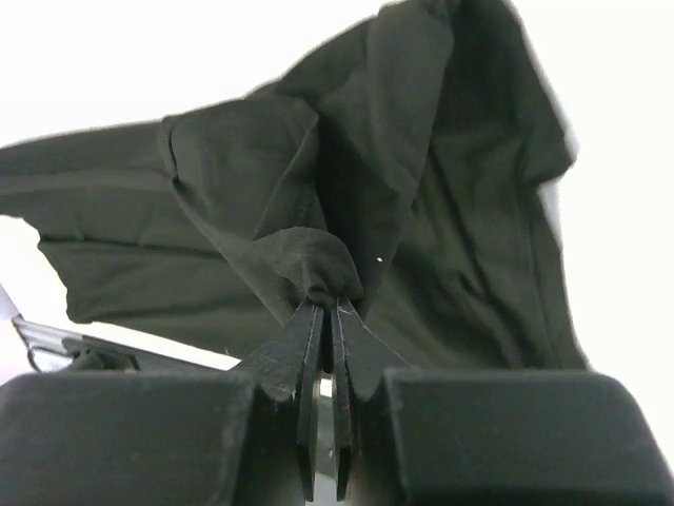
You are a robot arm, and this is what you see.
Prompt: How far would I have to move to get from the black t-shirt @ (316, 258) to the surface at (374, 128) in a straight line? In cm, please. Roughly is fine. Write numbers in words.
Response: Eleven centimetres

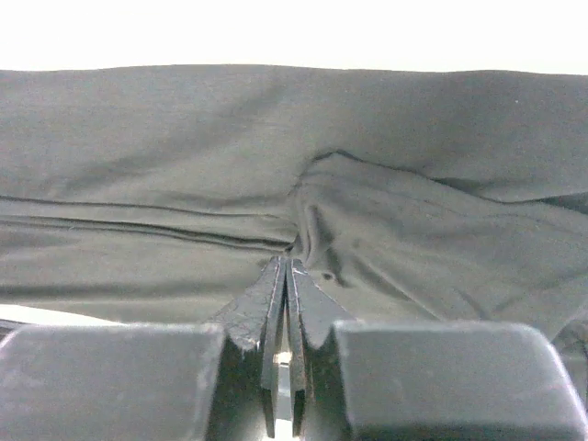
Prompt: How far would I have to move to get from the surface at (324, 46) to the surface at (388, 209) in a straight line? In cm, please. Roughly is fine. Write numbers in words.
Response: Nine centimetres

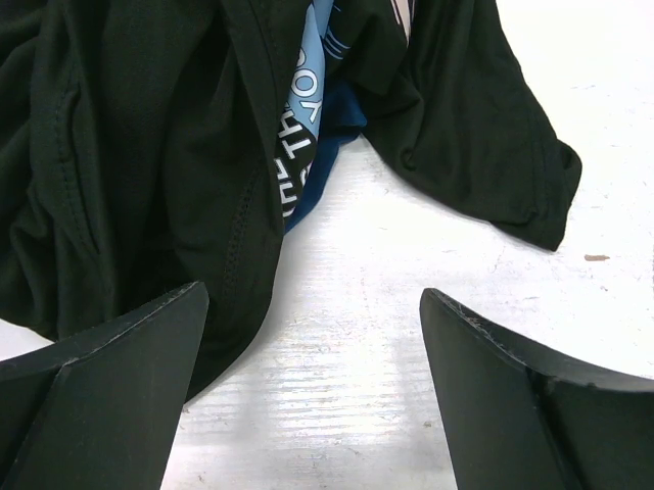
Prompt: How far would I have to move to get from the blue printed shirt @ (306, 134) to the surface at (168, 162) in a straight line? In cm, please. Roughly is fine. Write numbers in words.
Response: Six centimetres

